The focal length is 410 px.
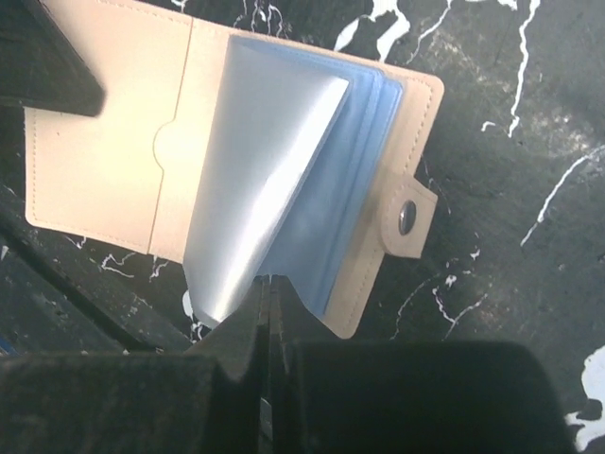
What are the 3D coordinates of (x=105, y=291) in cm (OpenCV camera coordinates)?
(-10.6, 3.5, 21.2)

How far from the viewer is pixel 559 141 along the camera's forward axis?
0.464 ft

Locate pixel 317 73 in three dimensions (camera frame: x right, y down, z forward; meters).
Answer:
(0.004, -0.045, 0.122)

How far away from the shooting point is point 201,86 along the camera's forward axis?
6.47 inches

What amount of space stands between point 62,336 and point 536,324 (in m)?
0.241

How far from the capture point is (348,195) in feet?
0.429

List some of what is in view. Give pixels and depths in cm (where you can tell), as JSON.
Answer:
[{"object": "bluish leaves", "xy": [349, 199], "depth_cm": 13.1}, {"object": "lifted clear leaf", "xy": [263, 181]}]

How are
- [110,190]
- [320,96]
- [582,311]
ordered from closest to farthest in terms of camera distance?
[320,96]
[582,311]
[110,190]

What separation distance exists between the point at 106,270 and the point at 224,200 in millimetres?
104

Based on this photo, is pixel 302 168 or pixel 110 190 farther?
pixel 110 190

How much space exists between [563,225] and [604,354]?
50 mm

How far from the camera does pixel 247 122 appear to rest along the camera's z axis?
135 mm

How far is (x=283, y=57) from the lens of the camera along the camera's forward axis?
13.0 cm

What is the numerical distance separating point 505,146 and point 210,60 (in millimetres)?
115

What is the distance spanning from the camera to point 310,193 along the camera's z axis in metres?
0.133

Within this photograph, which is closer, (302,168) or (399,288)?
(302,168)

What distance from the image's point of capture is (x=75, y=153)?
0.565 feet

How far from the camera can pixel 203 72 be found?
0.163 metres
